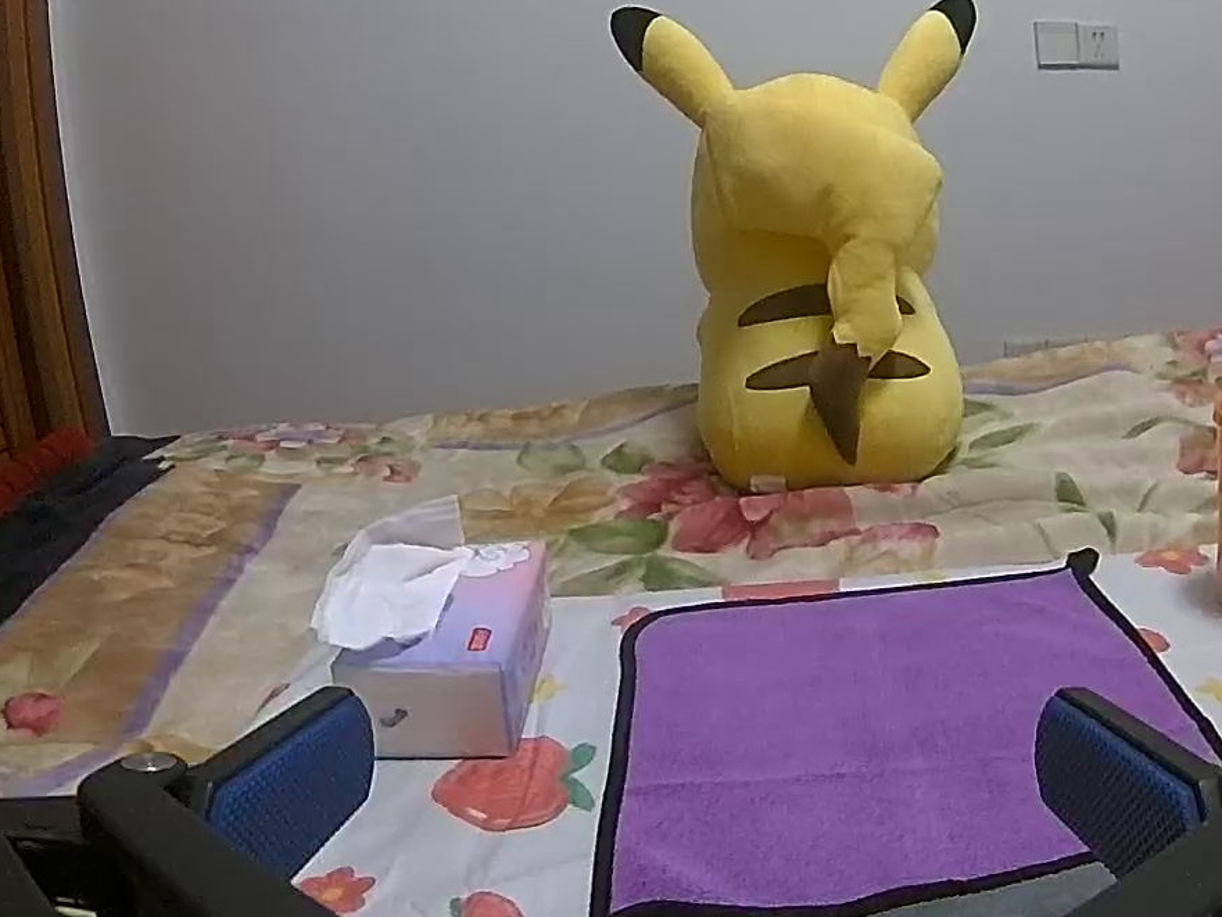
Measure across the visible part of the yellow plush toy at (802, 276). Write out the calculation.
Real span ≈ 34.8 cm
Edges: (795, 76), (811, 485)
Apparent span = √((811 − 795)² + (485 − 76)²) = 409 px
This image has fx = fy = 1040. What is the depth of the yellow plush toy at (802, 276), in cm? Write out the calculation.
Distance = focal length × real span ÷ apparent span = 1040 × 34.8 ÷ 409 = 88.5 cm
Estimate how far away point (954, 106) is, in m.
1.774
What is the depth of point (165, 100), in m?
1.675
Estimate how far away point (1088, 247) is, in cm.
186.2
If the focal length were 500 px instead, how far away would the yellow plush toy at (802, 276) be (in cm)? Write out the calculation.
Distance = focal length × real span ÷ apparent span = 500 × 34.8 ÷ 409 = 42.5 cm
